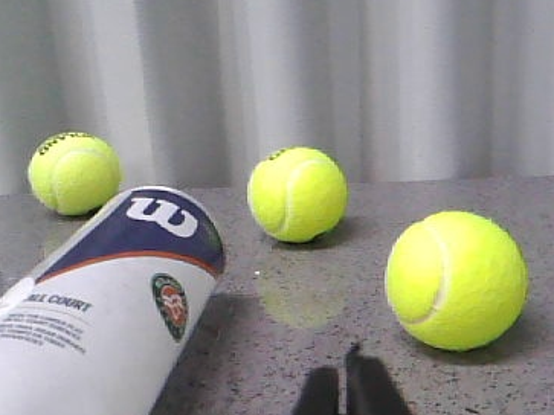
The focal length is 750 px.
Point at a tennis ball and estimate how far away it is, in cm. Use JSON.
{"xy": [455, 267], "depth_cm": 33.4}
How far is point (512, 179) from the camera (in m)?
0.650
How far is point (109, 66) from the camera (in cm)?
65.0
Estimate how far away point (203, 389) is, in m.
0.340
